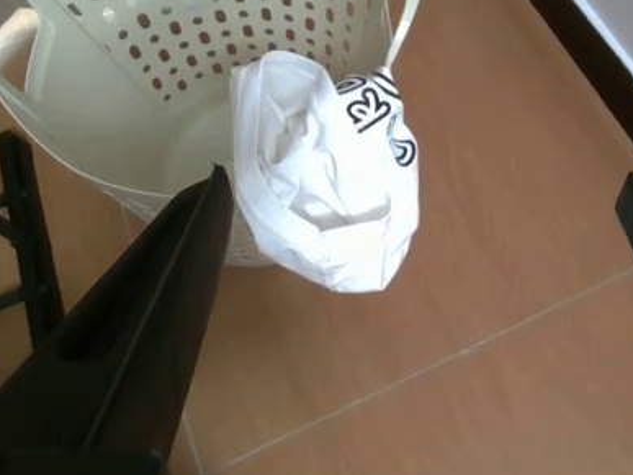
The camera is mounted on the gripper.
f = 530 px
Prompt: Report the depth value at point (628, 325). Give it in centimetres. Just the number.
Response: 69.6

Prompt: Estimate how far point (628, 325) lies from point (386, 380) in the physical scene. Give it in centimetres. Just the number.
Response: 34.7

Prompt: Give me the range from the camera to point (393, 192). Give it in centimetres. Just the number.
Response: 49.8

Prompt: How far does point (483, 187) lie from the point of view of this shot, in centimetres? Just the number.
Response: 80.4

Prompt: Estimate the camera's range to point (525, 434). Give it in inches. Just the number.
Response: 26.1

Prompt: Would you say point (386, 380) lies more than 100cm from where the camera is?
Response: No.

